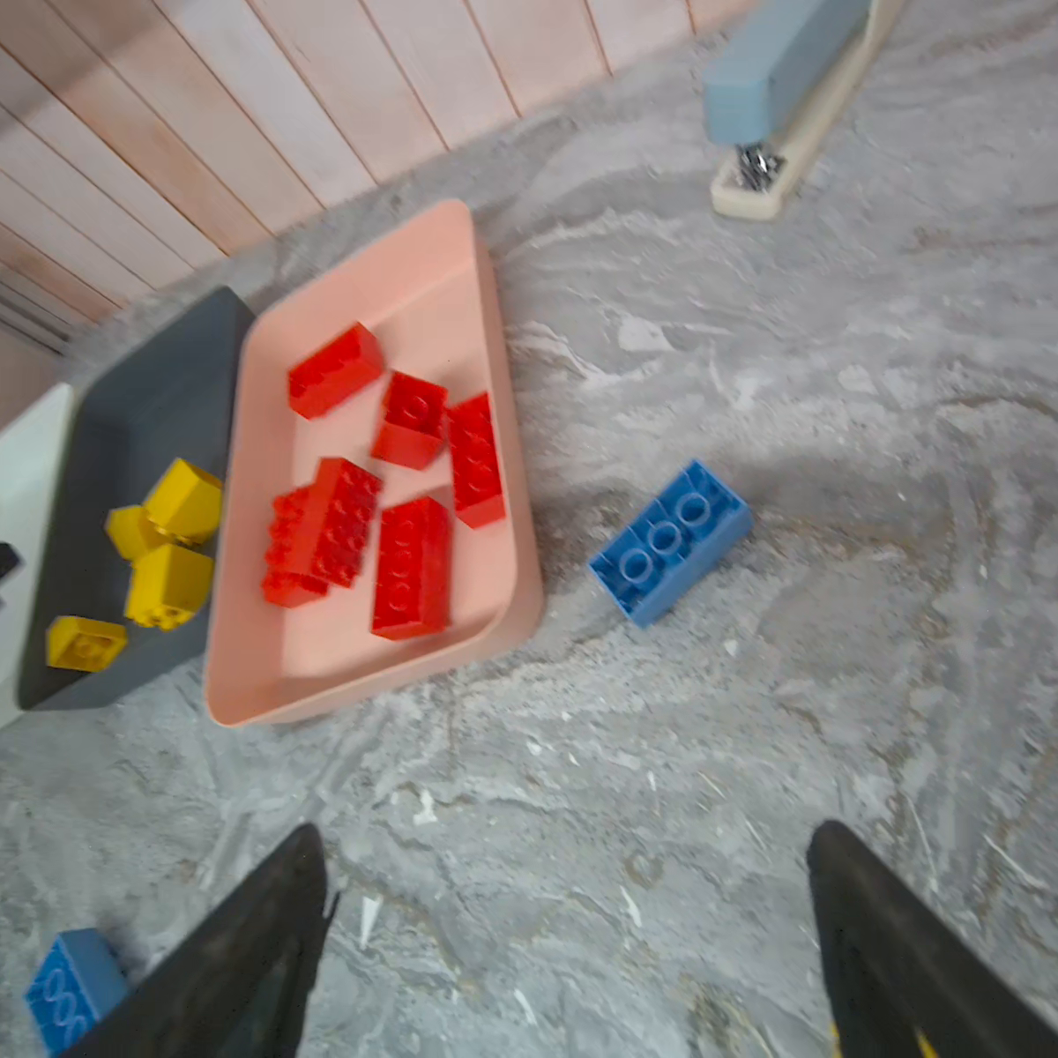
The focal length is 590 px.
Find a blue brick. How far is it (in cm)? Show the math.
Location: (697, 519)
Edge pixels: (615, 600), (728, 488)
Size in pixels = √((728 − 615)² + (600 − 488)²) = 159 px
Actual size ≈ 6.5 cm
Depth = focal length × actual size / size in pixels = 590 × 6.5 / 159 = 24.1 cm
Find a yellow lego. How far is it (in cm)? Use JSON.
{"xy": [86, 644], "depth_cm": 39.7}
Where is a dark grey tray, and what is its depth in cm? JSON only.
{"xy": [157, 409], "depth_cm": 51.8}
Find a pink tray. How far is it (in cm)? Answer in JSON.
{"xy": [298, 663], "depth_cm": 33.6}
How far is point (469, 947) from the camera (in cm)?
24.1
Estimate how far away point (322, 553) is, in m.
0.318
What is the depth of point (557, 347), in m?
0.339
